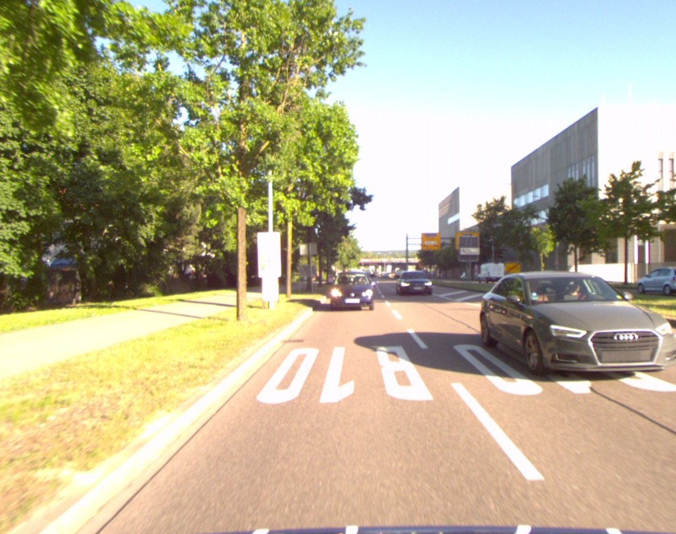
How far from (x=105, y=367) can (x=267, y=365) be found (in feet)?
8.47

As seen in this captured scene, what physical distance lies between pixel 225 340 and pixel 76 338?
131 inches

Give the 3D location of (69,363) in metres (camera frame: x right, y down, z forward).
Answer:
(-4.50, 1.64, 8.68)

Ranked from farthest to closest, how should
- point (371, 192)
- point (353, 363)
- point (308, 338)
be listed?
point (371, 192) > point (308, 338) > point (353, 363)

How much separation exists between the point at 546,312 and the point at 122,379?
21.2 ft

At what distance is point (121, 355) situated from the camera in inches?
370

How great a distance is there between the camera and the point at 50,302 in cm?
2851

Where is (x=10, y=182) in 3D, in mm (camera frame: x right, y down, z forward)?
(-10317, -2672, 16472)

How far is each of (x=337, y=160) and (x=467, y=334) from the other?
1135 centimetres

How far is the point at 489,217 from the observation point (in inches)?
3120

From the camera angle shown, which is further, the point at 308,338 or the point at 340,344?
the point at 308,338

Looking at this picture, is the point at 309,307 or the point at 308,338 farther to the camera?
the point at 309,307

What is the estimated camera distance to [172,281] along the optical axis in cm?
4269

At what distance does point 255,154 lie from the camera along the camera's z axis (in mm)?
17358

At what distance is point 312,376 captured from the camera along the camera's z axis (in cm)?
791

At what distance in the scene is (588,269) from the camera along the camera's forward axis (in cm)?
6492

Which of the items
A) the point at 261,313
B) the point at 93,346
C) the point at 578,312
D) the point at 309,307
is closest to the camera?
the point at 578,312

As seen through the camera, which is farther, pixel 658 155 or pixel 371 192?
pixel 658 155

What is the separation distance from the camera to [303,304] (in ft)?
68.4

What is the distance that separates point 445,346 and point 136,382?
19.5 ft

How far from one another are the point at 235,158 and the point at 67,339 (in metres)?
7.03

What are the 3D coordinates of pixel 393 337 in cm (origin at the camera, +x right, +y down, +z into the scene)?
(137, 170, 1218)

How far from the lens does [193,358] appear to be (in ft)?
29.9
